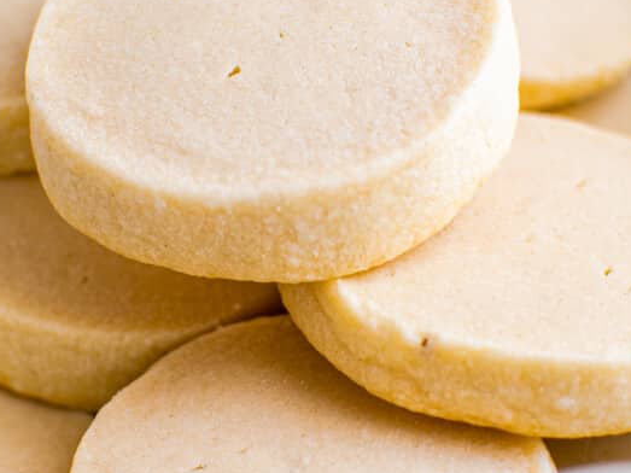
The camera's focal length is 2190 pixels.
camera range to the surface at (471, 322) = 256 millimetres
distance camera to the round cookie at pixel (274, 76) = 263 millimetres
range to the surface at (465, 93) = 257 millimetres
the surface at (354, 449) camera range = 261 millimetres
dist the round cookie at pixel (274, 76) to the surface at (354, 449) = 46 millimetres
